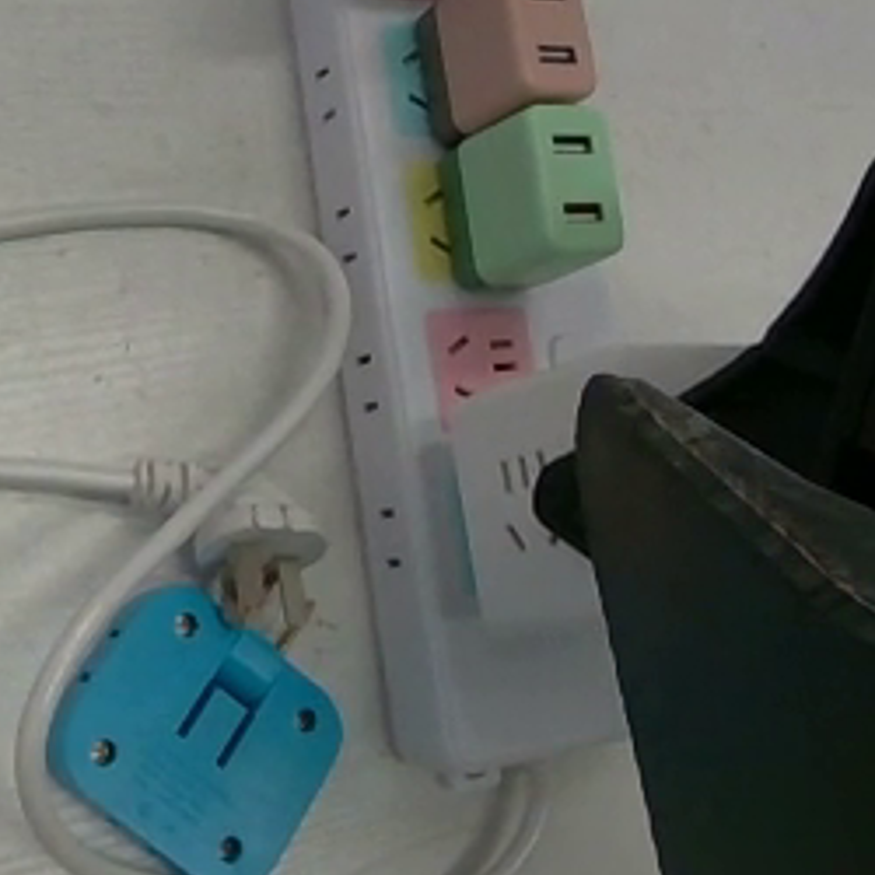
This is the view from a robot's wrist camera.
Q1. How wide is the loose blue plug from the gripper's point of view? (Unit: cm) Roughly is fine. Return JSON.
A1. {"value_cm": 7}

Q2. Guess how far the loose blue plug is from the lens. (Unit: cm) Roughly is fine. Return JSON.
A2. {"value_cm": 33}

